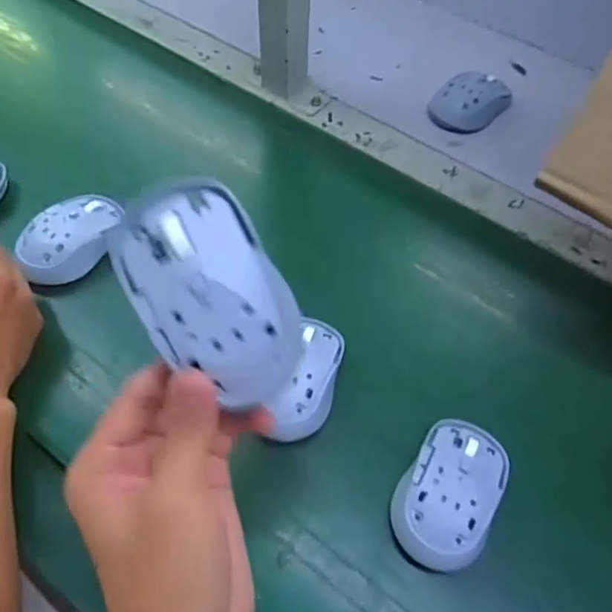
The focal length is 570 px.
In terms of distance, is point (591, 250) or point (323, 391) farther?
point (591, 250)

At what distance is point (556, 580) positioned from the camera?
50.1 cm

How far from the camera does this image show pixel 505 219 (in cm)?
52.9

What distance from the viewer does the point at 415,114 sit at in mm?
612

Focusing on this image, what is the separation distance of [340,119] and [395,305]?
205mm

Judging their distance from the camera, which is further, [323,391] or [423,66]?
[423,66]

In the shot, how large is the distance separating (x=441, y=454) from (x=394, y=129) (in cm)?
35.4

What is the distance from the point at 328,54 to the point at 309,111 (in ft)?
0.346

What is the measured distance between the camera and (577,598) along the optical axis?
486 mm

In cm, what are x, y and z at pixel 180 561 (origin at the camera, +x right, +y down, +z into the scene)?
(-4.8, 9.8, 21.6)

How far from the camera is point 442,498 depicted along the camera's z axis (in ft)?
1.193

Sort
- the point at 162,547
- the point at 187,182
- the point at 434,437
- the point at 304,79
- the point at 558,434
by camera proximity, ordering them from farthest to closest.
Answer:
the point at 304,79 > the point at 558,434 > the point at 434,437 > the point at 187,182 > the point at 162,547

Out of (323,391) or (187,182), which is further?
(323,391)

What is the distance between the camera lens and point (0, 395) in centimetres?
38.1

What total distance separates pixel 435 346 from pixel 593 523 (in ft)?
0.677

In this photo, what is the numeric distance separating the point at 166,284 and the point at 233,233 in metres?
0.035

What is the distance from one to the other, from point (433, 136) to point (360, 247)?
13.7 cm

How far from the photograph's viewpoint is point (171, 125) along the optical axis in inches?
27.13

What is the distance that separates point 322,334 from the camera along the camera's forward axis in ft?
1.460

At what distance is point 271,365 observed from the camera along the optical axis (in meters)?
0.240

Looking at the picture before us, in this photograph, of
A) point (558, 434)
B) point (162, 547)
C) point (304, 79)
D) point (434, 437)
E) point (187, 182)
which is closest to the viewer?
point (162, 547)

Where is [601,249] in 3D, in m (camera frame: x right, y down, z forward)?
(0.266, -0.050, 0.508)

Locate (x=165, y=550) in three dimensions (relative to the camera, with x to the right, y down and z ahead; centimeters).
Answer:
(-5.4, 9.4, 21.6)
